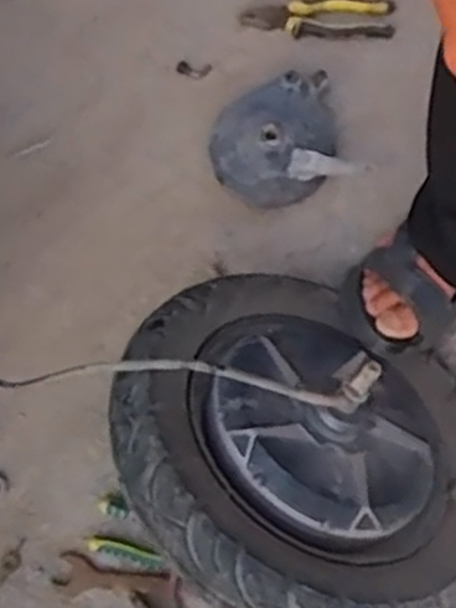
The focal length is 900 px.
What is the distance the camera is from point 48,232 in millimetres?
1106

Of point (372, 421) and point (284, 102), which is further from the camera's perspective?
point (284, 102)

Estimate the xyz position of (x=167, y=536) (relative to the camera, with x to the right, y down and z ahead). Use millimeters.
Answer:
(-48, 187, 729)

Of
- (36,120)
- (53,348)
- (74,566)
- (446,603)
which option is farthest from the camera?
(36,120)

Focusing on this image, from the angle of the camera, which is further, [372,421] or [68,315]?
[68,315]

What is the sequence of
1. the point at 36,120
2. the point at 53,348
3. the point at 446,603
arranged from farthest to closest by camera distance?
the point at 36,120 → the point at 53,348 → the point at 446,603

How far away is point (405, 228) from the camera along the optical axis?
0.995 meters

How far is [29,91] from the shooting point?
118.6 centimetres

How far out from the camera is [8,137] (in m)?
1.159

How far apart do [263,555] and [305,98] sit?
0.572 meters

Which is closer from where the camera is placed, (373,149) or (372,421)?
(372,421)

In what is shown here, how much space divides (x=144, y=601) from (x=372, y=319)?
14.95 inches

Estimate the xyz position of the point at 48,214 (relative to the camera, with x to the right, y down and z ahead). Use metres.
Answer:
(-0.222, -0.112, 1.115)

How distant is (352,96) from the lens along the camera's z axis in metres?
1.104

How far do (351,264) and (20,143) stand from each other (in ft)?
1.481

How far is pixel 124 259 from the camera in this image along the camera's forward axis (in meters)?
1.112

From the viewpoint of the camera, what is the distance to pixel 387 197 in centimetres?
108.3

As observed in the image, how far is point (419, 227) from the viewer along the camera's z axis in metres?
0.985

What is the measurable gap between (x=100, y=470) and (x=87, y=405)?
72 mm

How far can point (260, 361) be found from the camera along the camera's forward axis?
0.846m

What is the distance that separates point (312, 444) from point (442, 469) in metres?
0.149

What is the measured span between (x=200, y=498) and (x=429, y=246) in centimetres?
40.0

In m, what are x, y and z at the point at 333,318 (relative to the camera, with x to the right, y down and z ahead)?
(0.113, 0.015, 0.959)
